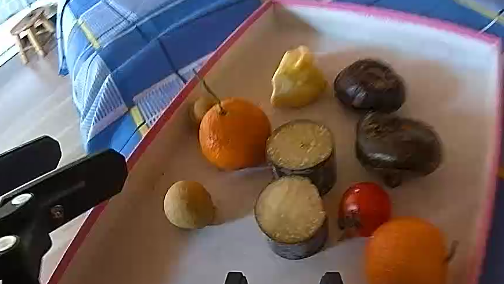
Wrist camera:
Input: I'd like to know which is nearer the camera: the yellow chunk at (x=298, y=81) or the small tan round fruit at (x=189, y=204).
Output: small tan round fruit
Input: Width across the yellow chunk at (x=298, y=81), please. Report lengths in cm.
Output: 3.2
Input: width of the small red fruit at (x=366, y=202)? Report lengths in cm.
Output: 2.4
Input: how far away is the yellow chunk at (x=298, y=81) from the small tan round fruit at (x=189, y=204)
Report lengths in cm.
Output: 10.0
